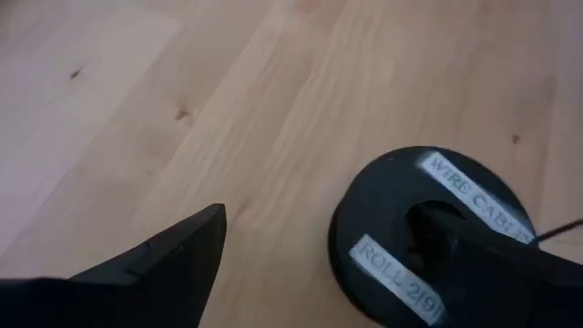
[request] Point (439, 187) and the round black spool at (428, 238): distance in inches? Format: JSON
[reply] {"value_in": 1.0}
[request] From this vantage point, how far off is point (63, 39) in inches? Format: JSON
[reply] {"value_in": 7.1}
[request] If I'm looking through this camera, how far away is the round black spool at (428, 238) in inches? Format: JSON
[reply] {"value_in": 3.7}
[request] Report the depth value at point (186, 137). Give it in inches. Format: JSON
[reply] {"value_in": 6.0}
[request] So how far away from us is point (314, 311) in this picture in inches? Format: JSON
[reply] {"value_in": 4.8}
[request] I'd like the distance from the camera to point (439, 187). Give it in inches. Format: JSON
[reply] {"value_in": 4.4}
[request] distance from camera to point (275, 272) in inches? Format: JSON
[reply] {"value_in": 5.0}
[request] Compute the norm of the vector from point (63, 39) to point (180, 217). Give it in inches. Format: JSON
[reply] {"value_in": 5.6}
